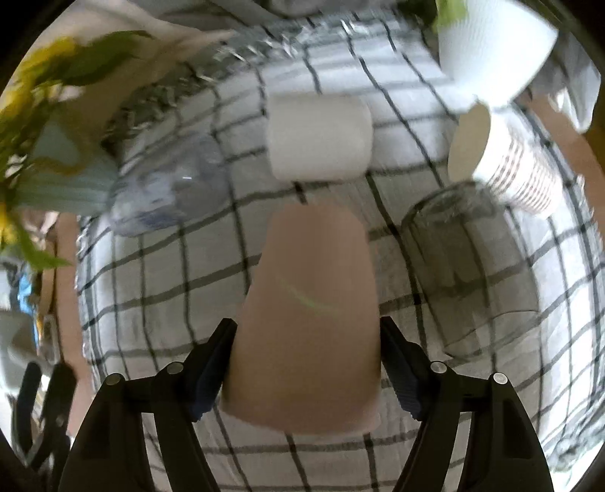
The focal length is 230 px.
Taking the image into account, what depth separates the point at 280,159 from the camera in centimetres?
13.2

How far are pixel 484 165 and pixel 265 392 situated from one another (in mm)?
163

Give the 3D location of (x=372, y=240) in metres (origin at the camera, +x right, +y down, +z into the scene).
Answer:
(0.046, -0.013, 0.156)

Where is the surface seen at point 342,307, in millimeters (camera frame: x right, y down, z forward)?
(15, 19, 90)

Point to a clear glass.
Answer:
(465, 273)

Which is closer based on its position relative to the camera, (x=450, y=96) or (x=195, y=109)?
(x=450, y=96)

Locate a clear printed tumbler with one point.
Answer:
[166, 189]

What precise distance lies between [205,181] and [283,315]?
11.8 centimetres

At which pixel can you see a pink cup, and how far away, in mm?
[310, 302], 89 mm

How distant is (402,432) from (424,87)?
31.6 cm

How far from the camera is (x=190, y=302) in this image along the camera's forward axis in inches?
6.90

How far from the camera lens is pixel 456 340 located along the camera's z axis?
0.428 ft

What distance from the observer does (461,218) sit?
102 millimetres

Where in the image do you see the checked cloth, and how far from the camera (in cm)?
(159, 273), 18.8 cm

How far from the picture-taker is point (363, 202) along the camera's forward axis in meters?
0.162

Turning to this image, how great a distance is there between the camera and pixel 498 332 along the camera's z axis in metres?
0.123

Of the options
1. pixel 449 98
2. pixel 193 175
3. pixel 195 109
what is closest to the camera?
pixel 193 175

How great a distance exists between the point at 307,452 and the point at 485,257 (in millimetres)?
182

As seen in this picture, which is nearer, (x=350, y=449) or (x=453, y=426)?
(x=453, y=426)

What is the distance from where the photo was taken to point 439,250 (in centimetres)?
10.6

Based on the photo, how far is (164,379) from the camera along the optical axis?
0.201ft
